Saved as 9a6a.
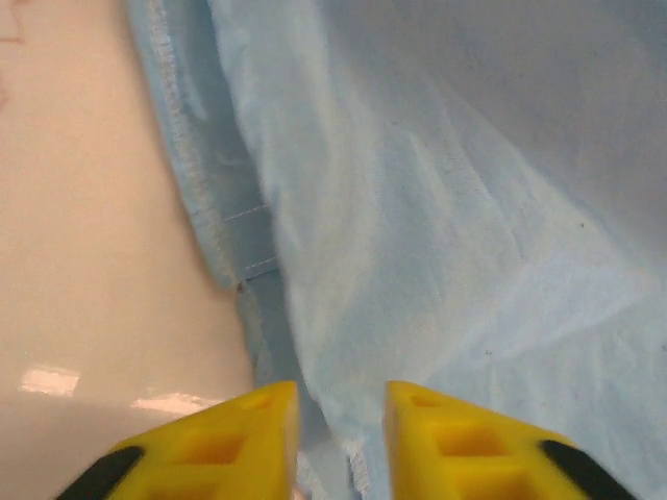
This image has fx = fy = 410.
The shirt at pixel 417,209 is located 10.8 centimetres from the end effector's fingertips.
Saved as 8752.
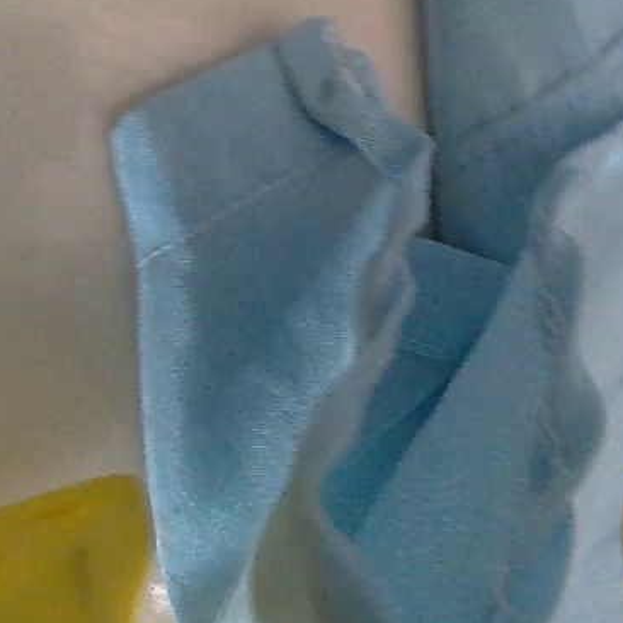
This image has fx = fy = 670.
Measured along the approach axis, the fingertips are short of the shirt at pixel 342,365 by 2.6 centimetres.
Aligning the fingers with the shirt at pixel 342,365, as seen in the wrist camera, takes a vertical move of 0.6 centimetres up.
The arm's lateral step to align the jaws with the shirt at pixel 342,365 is 0.7 centimetres to the left.
